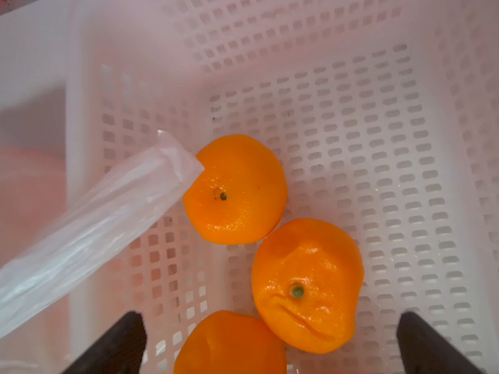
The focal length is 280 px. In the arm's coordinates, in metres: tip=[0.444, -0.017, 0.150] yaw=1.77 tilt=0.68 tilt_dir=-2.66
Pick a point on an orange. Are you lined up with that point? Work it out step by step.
Orange: pixel (306, 268)
Spot straight below the gripper: (299, 282)
Offset right in the picture ≈ 0.005 m
Offset up in the picture ≈ 0.008 m
Picture right, in the arm's axes = (cos(yaw), sin(yaw)) = (cos(1.77), sin(1.77)) = (-0.198, 0.980)
Picture up, in the arm's axes = (-sin(yaw), cos(yaw)) = (-0.980, -0.198)
Move = offset right × picture right + offset up × picture up = 0.005 × (-0.198, 0.980) + 0.008 × (-0.980, -0.198) = (-0.009, 0.003) m
New position = tip + move = (0.444, -0.017) + (-0.009, 0.003) = (0.435, -0.014) m
Length of the move = √((-0.009)² + 0.003²) = 0.009 m
Lined up (within 0.02 m)? 0.009 < 0.02, so yes
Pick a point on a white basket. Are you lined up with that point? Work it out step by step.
White basket: pixel (439, 56)
Spot straight below the gripper: (299, 282)
Offset right in the picture ≈ 0.101 m
Offset up in the picture ≈ 0.147 m
Picture right, in the arm's axes = (cos(yaw), sin(yaw)) = (cos(1.77), sin(1.77)) = (-0.198, 0.980)
Picture up, in the arm's axes = (-sin(yaw), cos(yaw)) = (-0.980, -0.198)
Move = offset right × picture right + offset up × picture up = 0.101 × (-0.198, 0.980) + 0.147 × (-0.980, -0.198) = (-0.164, 0.070) m
New position = tip + move = (0.444, -0.017) + (-0.164, 0.070) = (0.280, 0.053) m
Length of the move = √((-0.164)² + 0.070²) = 0.178 m
Lined up (within 0.02 m)? 0.178 ≥ 0.02, so no
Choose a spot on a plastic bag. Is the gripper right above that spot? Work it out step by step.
Plastic bag: pixel (149, 181)
Spot straight below the gripper: (299, 282)
Offset right in the picture ≈ -0.052 m
Offset up in the picture ≈ 0.047 m
Picture right, in the arm's axes = (cos(yaw), sin(yaw)) = (cos(1.77), sin(1.77)) = (-0.198, 0.980)
Picture up, in the arm's axes = (-sin(yaw), cos(yaw)) = (-0.980, -0.198)
Move = offset right × picture right + offset up × picture up = -0.052 × (-0.198, 0.980) + 0.047 × (-0.980, -0.198) = (-0.036, -0.060) m
New position = tip + move = (0.444, -0.017) + (-0.036, -0.060) = (0.408, -0.077) m
Length of the move = √((-0.036)² + (-0.060)²) = 0.070 m
Lined up (within 0.02 m)? 0.070 ≥ 0.02, so no
